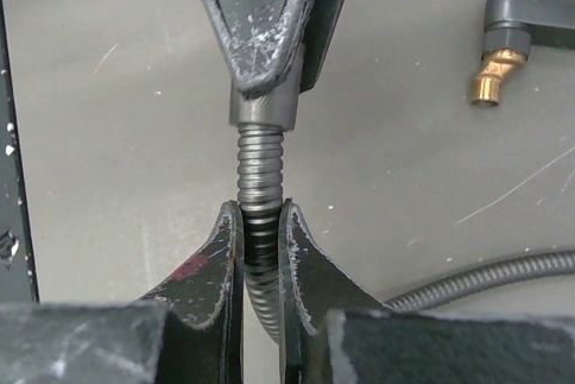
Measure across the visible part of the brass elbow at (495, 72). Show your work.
Real size ≈ 3.9 cm
Opposite edges: (475, 104), (510, 50)
Size in pixels = √((510 − 475)² + (104 − 50)²) = 64 px
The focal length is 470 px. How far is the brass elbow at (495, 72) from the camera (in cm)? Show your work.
Distance = focal length × real size / size in pixels = 470 × 3.9 / 64 = 28.6 cm
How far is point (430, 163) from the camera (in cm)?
30.2
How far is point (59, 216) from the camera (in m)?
0.30
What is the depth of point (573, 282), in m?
0.28
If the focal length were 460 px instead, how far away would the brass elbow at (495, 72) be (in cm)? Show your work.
Distance = focal length × real size / size in pixels = 460 × 3.9 / 64 = 28.0 cm
